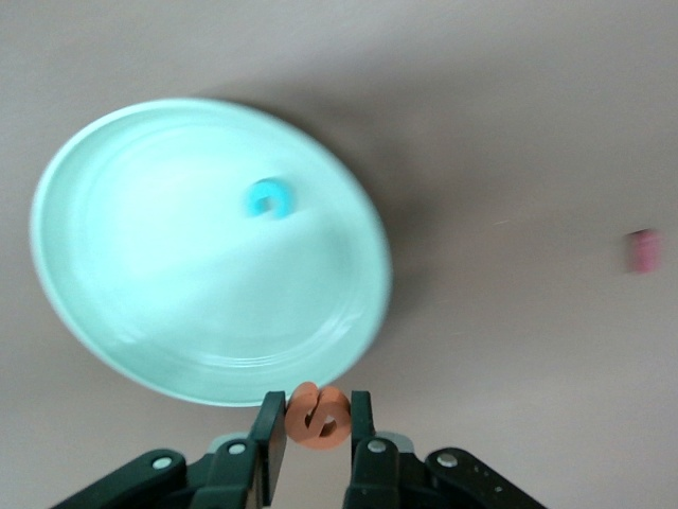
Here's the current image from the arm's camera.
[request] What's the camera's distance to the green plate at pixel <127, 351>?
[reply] That's 26.8 cm.
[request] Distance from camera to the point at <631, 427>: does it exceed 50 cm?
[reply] no
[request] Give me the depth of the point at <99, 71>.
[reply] 20.8 cm or so.
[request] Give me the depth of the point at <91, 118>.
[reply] Approximately 21.8 cm.
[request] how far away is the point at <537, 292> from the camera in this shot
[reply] It's 26.4 cm away.
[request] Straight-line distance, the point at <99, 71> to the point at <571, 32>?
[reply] 23.6 cm or so.
